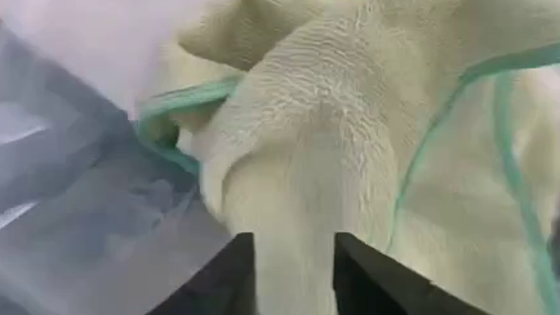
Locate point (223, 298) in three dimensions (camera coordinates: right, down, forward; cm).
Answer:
(-0.9, 2.3, 6.7)

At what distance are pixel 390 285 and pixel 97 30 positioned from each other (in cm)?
24.3

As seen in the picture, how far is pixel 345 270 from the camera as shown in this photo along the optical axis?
0.093m

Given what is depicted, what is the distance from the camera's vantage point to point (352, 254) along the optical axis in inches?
3.54

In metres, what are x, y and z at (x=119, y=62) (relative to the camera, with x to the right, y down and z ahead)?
(-0.101, -0.059, 0.259)

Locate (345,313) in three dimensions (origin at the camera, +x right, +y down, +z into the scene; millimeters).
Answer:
(15, 35, 94)

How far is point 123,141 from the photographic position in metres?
0.276

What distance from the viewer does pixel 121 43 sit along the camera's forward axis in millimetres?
254

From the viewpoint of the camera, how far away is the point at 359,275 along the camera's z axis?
3.32 inches

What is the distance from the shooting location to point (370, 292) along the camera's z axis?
3.09 inches

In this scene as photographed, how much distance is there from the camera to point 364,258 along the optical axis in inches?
3.44

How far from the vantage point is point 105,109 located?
0.272m

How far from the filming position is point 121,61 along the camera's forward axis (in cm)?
25.8
